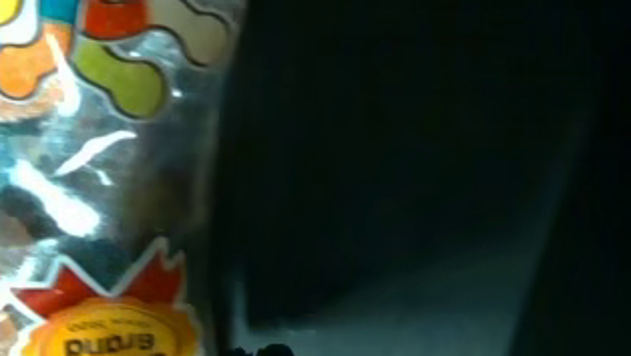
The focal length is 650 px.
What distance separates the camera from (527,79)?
0.313ft

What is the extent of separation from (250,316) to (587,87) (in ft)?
0.197

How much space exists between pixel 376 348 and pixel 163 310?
1.61 inches

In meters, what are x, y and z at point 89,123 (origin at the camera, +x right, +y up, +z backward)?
(-0.025, 0.006, -0.070)

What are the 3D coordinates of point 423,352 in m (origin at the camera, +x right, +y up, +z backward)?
(0.017, -0.028, -0.110)

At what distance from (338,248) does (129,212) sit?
0.118 ft

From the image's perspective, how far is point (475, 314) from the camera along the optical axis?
10.8 centimetres

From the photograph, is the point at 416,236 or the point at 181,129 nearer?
the point at 181,129

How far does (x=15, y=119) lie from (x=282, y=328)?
2.13 inches

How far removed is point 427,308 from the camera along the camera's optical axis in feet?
0.349

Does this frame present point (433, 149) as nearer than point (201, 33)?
No

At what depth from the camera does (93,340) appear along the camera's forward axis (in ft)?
0.261

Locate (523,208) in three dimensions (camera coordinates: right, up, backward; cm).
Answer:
(3.1, -0.4, -10.2)

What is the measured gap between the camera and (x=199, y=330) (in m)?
0.086

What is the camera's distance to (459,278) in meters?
0.105

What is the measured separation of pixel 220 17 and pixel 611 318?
0.261ft

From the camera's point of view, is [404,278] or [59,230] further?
[404,278]

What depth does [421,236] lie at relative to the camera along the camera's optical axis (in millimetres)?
102

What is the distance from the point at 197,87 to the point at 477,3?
0.136 feet

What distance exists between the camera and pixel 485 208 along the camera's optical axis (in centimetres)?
10.1

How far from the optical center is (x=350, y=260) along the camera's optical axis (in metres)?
0.101
